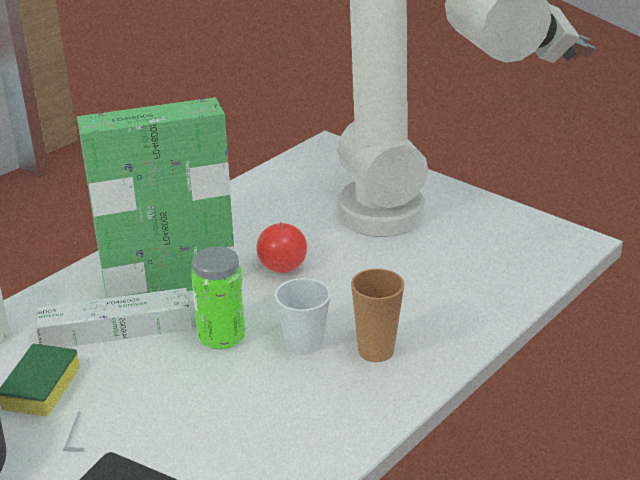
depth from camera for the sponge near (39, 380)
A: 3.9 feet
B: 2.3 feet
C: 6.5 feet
A: 3.9 feet
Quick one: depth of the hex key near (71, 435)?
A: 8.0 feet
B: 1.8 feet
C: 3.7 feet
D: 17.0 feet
C: 3.7 feet
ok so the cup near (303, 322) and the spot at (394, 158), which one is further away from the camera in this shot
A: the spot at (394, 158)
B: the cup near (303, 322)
A: the spot at (394, 158)
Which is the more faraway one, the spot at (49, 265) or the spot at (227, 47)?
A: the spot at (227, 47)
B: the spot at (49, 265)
A: the spot at (227, 47)
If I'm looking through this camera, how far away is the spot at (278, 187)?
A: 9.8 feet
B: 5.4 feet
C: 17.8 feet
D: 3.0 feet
B: 5.4 feet
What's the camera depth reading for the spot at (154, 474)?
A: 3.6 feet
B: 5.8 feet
A: 3.6 feet
